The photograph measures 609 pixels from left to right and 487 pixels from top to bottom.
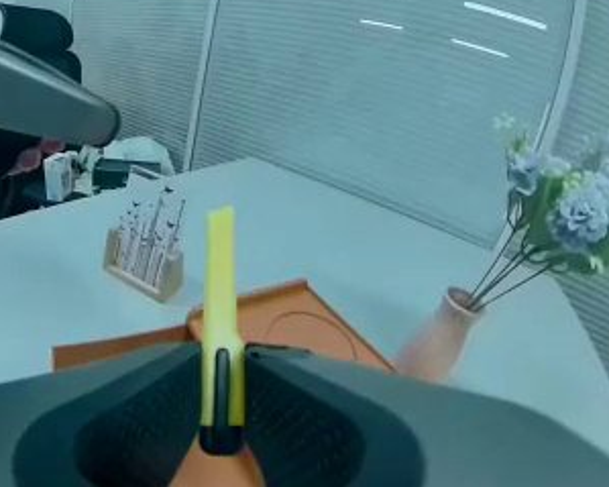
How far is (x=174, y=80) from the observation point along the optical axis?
1041 mm

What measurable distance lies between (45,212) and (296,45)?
33.36 inches

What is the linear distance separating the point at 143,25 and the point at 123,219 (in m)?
1.204

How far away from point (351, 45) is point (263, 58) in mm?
293

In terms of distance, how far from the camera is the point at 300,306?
318 mm

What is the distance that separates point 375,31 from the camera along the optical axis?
762 mm

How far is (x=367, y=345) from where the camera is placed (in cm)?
29.1

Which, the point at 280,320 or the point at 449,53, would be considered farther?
the point at 449,53

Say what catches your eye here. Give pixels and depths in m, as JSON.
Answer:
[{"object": "flat orange box", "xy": [261, 320], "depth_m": 0.285}, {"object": "yellow utility knife", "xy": [216, 308], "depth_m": 0.123}]

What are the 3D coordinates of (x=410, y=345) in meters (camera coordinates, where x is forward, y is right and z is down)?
(0.342, 0.117, 0.111)

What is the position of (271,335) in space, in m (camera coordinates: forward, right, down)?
(0.274, -0.027, 0.082)

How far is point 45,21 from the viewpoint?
64.6 cm

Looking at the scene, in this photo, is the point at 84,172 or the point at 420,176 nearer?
the point at 420,176

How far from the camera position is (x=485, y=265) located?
2.493ft

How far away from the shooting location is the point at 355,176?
942mm

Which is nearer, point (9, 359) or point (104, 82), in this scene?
point (9, 359)

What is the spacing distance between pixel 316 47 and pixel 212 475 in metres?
0.998

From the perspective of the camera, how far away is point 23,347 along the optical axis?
8.57 inches
